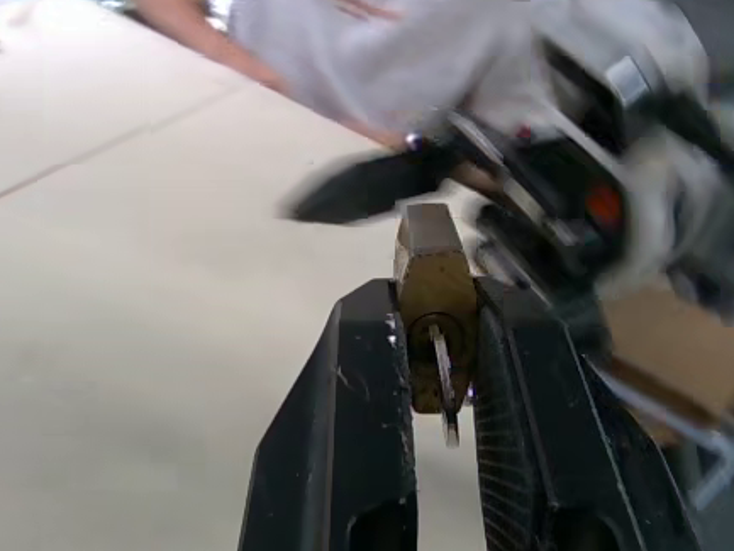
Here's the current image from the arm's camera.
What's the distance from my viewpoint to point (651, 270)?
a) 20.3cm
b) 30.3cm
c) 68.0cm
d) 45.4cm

a

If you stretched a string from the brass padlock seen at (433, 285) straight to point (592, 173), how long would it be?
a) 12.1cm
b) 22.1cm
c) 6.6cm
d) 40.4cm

a

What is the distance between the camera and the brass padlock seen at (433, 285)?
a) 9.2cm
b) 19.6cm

a

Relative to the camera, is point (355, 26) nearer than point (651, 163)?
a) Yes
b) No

b

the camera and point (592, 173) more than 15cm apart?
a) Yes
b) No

a

